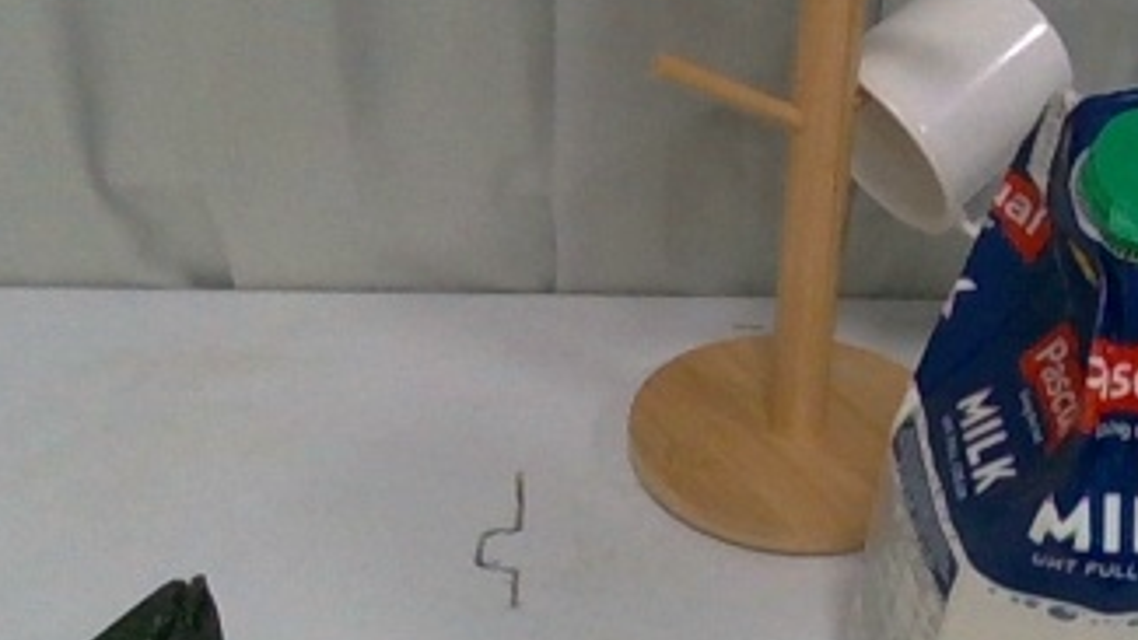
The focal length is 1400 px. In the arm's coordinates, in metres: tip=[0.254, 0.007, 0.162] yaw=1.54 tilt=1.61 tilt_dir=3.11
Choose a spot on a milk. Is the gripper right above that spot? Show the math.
Milk: pixel (1034, 484)
Going straight down, the gripper lands: below the picture
Error right in the picture ≈ 0.083 m
Error up in the picture ≈ 0.175 m
Picture right, in the arm's axes = (cos(yaw), sin(yaw)) = (cos(1.54), sin(1.54)) = (0.031, 1.000)
Picture up, in the arm's axes = (-sin(yaw), cos(yaw)) = (-1.000, 0.031)
Move = error right × picture right + error up × picture up = 0.083 × (0.031, 1.000) + 0.175 × (-1.000, 0.031) = (-0.172, 0.088) m
New position = tip + move = (0.254, 0.007) + (-0.172, 0.088) = (0.082, 0.095) m
Length of the move = √((-0.172)² + 0.088²) = 0.193 m
Lined up (within 0.02 m)? 0.193 ≥ 0.02, so no
